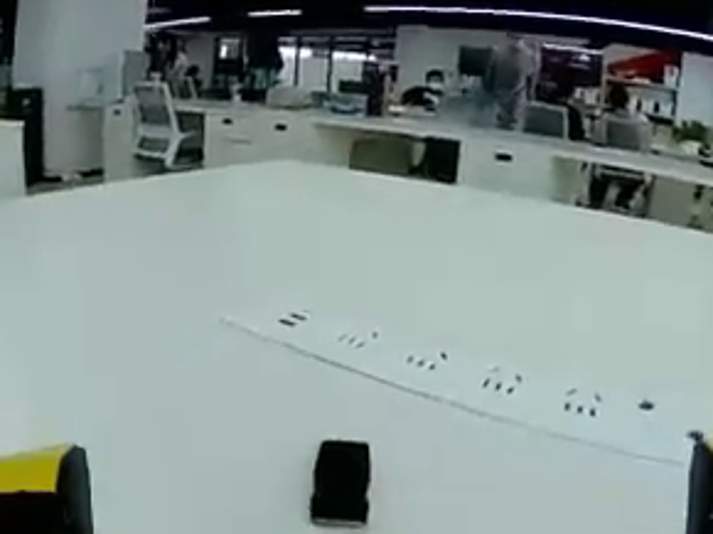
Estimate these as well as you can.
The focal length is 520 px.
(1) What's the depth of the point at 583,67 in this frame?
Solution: I'd estimate 4247 millimetres.
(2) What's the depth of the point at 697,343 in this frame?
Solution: I'd estimate 311 millimetres.
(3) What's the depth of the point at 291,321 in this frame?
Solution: I'd estimate 323 millimetres.
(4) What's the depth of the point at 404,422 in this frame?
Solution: I'd estimate 227 millimetres.
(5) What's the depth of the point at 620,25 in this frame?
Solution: I'd estimate 4053 millimetres.
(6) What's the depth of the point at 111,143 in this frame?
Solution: I'd estimate 3402 millimetres.
